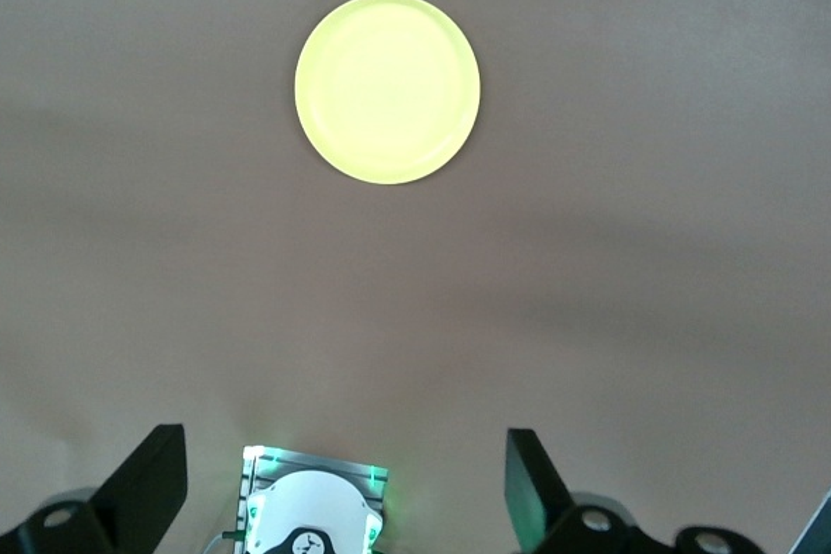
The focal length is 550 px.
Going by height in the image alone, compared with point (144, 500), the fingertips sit higher.
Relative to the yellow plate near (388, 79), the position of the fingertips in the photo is lower.
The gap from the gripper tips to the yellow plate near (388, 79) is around 449 millimetres.
